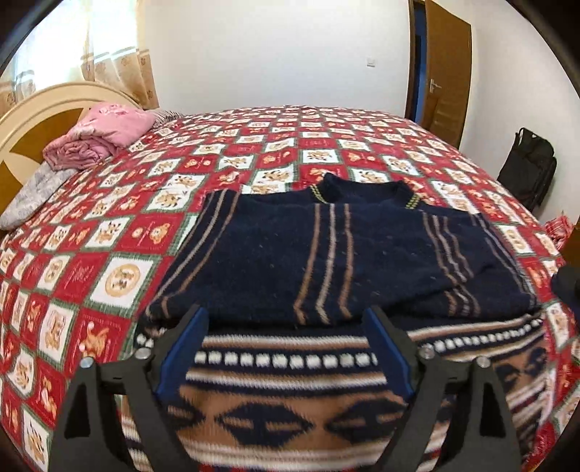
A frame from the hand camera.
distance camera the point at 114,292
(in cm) Around 20.2 centimetres
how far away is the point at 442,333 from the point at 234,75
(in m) Around 2.213 metres
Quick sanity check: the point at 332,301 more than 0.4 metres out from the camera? No
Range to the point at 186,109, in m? Around 1.663 metres
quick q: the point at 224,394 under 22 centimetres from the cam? Yes
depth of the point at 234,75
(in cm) Around 152.4 centimetres
